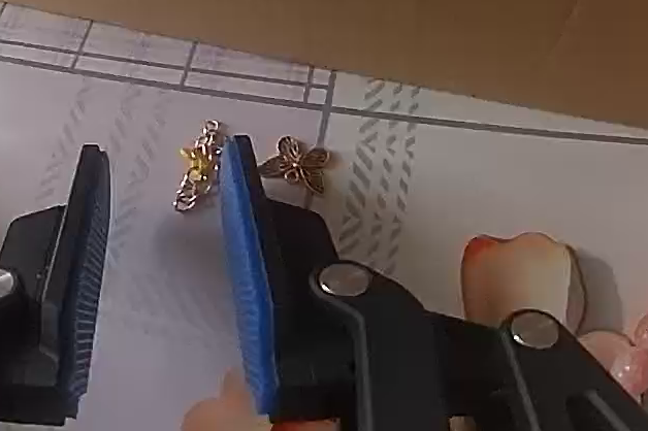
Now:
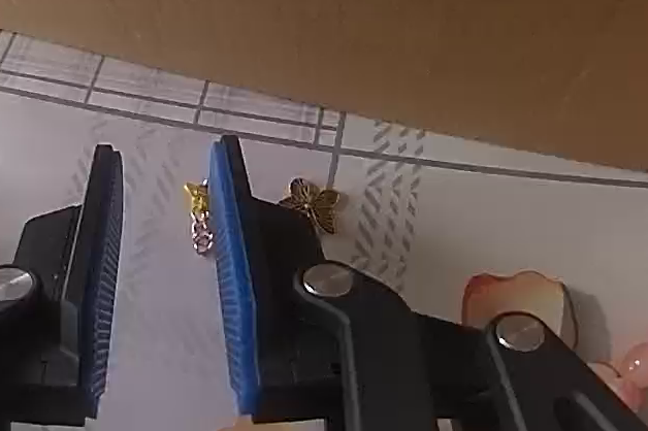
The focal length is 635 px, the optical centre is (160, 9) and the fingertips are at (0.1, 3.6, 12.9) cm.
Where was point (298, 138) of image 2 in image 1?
[287, 96]
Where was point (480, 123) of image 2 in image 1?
[475, 78]
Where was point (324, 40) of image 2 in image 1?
out of view
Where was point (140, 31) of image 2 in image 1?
out of view
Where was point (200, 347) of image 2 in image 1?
[184, 315]
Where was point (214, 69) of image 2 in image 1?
[201, 30]
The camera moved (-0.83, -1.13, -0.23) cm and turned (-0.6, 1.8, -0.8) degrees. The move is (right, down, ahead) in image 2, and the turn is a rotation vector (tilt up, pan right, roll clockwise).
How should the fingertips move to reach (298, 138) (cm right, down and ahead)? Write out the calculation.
Match in image 1: (287, 96)
Lens distortion: small
With the camera's turn undone = (287, 96) rotated by (0.6, -1.8, 0.8) degrees = (265, 90)
Shift in y = 90 − 138 = -48 px
Pixels from centre = 90 − 9 = 81 px
Depth = (focal length × move down − pixels from centre × move ahead) ÷ shift = (635 × (-1.13) − 81 × (-0.23)) ÷ (-48) = (-717.55 − (-18.63)) ÷ (-48) = -698.92 ÷ (-48) = 14.6 cm
Right of the camera ≈ 3.3 cm
Down from the camera ≈ 3.1 cm
Offset = (right, down, depth) − fingertips = (3.3, 3.1, 14.6) − (0.1, 3.6, 12.9) = (3.2, -0.5, 1.7) cm
Between the fingers? no
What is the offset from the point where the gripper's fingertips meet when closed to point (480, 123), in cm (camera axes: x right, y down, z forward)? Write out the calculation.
Match in image 1: (475, 78)
Lens distortion: too large to triangulate
Estimated depth ≈ 12.4 cm
Right of the camera ≈ 7.0 cm
Down from the camera ≈ 2.5 cm
Offset = (right, down, depth) − fingertips = (7.0, 2.5, 12.4) − (0.1, 3.6, 12.9) = (6.9, -1.1, -0.5) cm
Between the fingers? no
